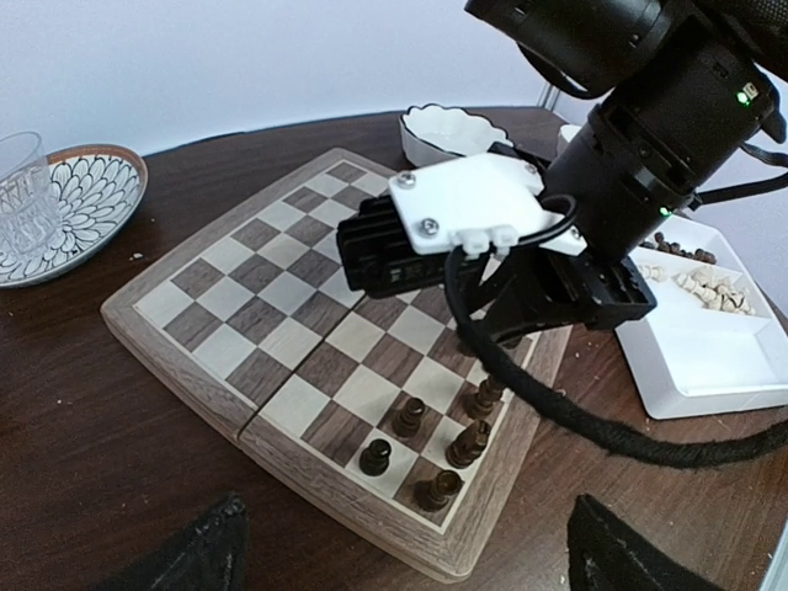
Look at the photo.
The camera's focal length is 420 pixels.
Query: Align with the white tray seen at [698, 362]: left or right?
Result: right
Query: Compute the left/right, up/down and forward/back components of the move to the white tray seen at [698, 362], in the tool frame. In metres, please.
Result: 0.294 m right, 0.107 m down and 0.234 m forward
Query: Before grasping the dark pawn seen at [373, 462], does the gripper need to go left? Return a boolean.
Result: true
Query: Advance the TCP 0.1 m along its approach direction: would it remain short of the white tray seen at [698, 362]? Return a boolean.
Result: true
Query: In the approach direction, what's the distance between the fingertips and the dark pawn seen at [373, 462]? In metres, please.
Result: about 0.089 m
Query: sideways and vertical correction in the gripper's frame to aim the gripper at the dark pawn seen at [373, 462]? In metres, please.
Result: 0.018 m left and 0.070 m down
